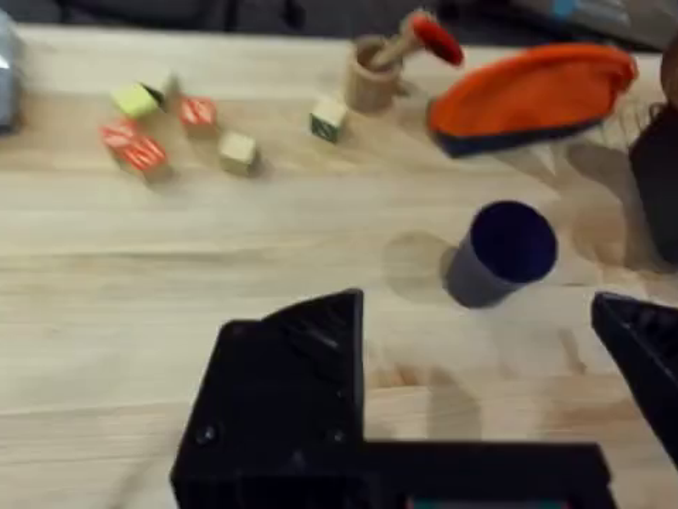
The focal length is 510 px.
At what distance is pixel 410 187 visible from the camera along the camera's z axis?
21.50 inches

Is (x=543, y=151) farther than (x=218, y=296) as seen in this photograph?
Yes

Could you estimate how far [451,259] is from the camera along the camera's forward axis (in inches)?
20.36

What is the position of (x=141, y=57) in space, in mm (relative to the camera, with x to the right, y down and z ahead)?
(-216, -217, 581)

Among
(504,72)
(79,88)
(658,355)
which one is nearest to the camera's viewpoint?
(658,355)

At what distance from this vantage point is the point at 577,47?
517mm

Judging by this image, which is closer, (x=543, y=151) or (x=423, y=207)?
(x=423, y=207)

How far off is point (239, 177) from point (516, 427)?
35.9 cm

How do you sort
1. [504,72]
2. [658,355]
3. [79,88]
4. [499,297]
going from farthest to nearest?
[79,88], [504,72], [499,297], [658,355]

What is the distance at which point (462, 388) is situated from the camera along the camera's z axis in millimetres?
467

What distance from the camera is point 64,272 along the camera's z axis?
0.47m

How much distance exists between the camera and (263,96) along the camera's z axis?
1.885 feet

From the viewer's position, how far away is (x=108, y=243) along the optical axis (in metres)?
0.49

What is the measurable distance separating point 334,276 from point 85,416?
0.24 meters

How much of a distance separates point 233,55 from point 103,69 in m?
0.14

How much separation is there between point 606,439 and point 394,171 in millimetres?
333

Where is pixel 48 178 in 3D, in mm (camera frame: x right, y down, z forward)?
(-277, -72, 509)

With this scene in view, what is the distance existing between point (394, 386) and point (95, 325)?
0.878 feet

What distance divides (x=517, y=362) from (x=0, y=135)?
1.799 feet

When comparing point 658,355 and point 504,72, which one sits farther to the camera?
point 504,72

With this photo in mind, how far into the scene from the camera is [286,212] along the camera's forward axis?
0.52m

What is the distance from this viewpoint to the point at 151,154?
49.5 centimetres

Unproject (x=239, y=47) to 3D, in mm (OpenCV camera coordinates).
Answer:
(-114, -237, 600)
